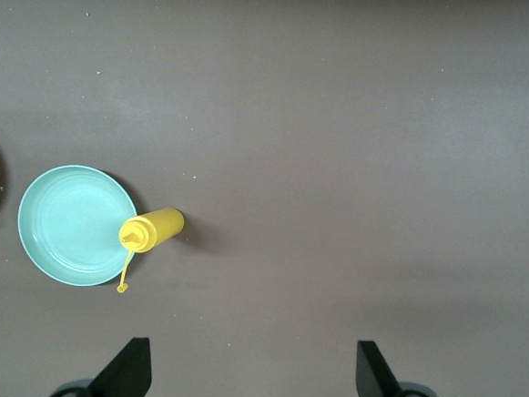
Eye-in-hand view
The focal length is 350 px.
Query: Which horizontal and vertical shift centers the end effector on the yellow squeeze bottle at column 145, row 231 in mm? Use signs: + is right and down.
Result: -159, -11
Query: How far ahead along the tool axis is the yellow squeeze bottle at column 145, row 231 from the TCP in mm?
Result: 290
